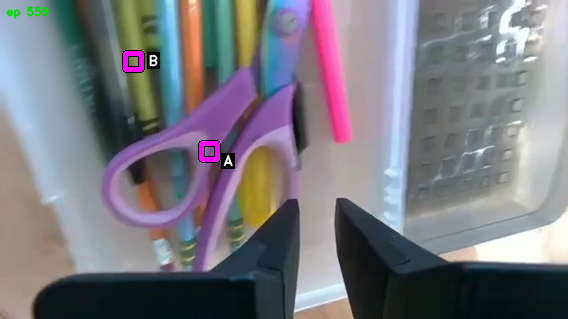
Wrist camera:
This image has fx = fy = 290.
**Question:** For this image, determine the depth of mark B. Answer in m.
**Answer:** 0.107

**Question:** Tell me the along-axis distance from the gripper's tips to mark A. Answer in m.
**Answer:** 0.005

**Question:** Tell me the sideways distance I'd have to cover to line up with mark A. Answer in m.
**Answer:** left: 0.039

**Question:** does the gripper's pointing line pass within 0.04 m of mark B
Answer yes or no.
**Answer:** no

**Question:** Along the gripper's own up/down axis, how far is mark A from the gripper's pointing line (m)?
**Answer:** up: 0.021

